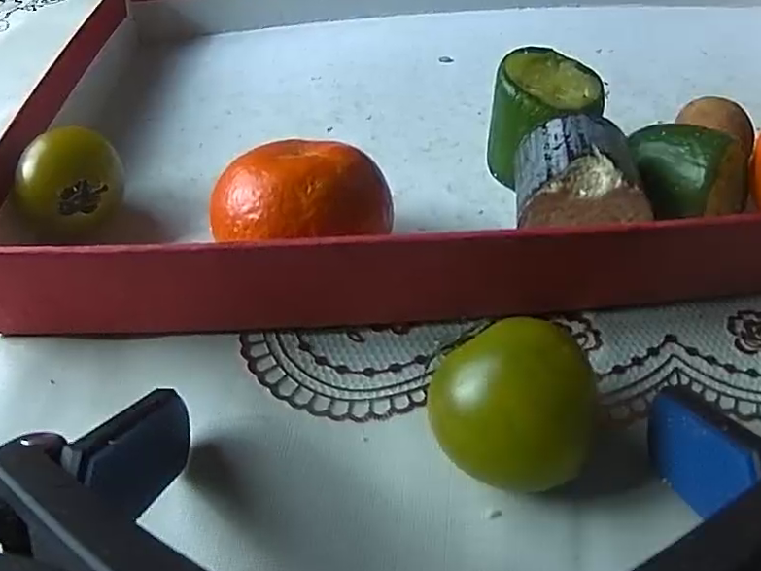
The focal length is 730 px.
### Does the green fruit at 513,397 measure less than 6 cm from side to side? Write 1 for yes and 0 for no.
1

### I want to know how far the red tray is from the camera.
16.2 cm.

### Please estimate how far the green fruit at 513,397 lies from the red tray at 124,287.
9.5 cm.

